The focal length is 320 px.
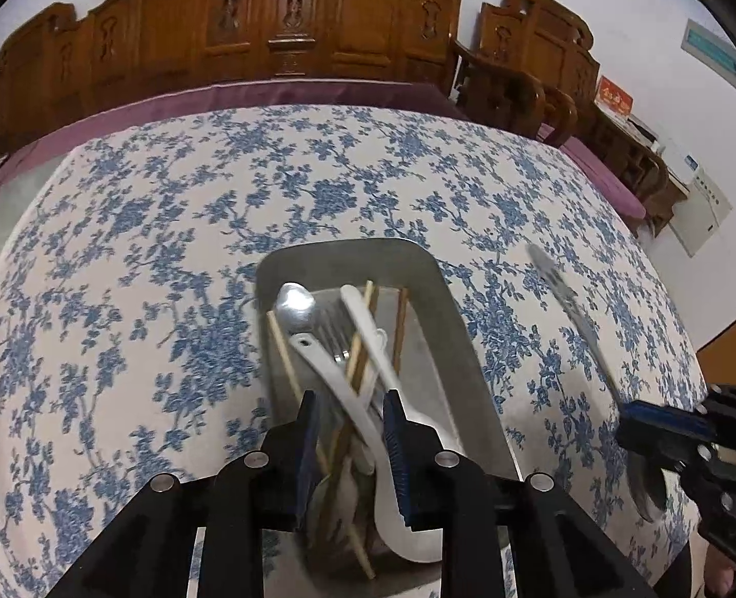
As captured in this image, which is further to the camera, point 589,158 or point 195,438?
point 589,158

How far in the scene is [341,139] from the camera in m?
0.404

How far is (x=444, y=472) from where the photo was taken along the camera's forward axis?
0.070 meters

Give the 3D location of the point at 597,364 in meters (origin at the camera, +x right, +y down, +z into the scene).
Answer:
(0.241, 0.062, 0.260)

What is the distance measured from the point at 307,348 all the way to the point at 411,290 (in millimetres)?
98

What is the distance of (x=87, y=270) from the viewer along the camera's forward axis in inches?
8.63

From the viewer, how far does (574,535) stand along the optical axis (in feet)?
0.137

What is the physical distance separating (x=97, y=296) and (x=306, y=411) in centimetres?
24.9

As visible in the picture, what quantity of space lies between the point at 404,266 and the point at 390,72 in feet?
3.508

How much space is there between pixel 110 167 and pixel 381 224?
15.86 inches

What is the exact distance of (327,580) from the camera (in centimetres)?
12.6

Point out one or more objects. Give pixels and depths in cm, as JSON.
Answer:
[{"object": "white plastic spoon", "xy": [390, 519], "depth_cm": 13.7}, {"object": "grey metal tray", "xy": [447, 322], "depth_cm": 20.9}]

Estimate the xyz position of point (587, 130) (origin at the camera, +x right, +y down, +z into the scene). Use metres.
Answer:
(1.102, -0.860, 1.123)

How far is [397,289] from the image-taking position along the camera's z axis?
0.845 ft

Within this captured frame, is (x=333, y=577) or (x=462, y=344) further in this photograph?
(x=462, y=344)

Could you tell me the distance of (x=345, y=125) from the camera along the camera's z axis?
1.421 ft

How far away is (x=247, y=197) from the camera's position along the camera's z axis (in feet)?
0.991

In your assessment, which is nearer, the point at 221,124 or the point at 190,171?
the point at 190,171
